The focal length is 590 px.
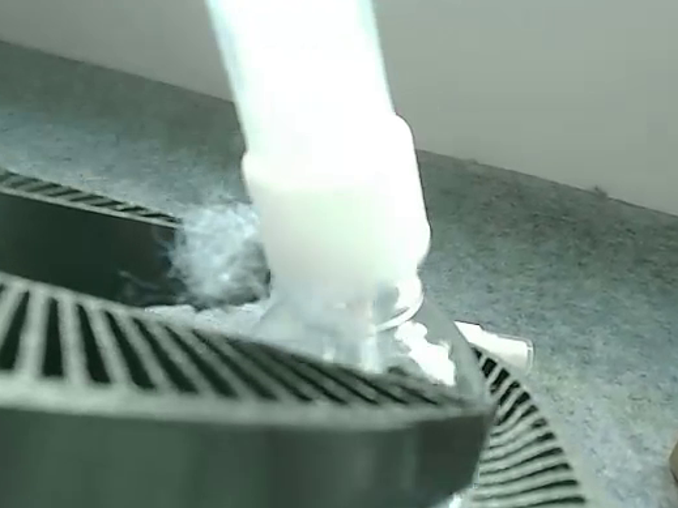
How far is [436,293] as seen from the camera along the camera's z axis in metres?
0.321

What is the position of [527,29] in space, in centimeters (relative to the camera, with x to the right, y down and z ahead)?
(12.5, -14.9, 38.7)

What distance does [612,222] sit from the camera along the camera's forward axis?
0.388 meters

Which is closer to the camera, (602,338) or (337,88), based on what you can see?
(337,88)

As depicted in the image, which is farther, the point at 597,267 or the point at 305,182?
the point at 597,267

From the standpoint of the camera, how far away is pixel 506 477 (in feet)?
0.280

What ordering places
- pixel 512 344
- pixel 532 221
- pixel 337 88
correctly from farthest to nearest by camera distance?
pixel 532 221
pixel 512 344
pixel 337 88

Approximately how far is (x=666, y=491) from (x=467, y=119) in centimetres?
28.4

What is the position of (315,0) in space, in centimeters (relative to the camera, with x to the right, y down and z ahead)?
(-0.2, -2.6, 6.0)

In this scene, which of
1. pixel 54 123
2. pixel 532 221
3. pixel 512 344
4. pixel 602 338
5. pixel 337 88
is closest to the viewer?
pixel 337 88

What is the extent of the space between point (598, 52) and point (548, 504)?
0.367m

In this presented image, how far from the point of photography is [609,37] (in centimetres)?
37.0

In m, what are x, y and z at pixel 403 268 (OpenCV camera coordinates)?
(0.008, 0.002, 0.077)

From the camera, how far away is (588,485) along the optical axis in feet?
0.261

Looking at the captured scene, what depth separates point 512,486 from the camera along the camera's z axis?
0.084 meters

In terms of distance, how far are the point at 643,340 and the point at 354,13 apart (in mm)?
293

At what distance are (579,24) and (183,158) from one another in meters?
0.281

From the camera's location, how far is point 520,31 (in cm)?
39.0

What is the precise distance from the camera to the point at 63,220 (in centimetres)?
10.4

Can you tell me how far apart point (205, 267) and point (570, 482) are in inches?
2.69

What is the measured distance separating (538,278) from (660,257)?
0.086 metres

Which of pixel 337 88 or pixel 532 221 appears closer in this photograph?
pixel 337 88

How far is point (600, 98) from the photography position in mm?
391
